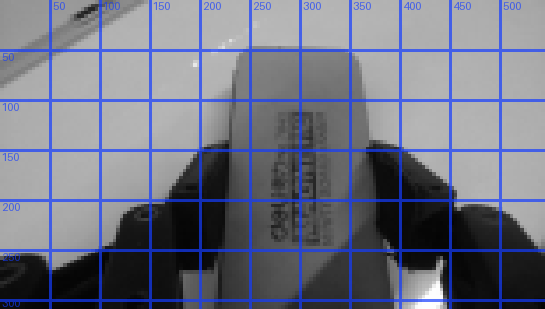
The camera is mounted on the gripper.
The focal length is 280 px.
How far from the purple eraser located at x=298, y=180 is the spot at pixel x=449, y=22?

~145mm

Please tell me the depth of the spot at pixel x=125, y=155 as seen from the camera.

~133mm

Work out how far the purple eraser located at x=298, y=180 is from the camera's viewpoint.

~85mm

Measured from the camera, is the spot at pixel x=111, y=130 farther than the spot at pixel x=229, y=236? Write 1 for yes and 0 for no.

1

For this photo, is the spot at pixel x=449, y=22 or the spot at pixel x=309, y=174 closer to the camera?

the spot at pixel x=309, y=174

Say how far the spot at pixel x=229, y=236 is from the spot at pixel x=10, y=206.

~117mm

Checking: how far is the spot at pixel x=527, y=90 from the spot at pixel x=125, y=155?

~201mm

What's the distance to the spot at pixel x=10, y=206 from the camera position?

~125mm

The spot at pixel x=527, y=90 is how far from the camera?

~139mm

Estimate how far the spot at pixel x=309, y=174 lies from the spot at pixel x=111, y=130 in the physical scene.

~107mm

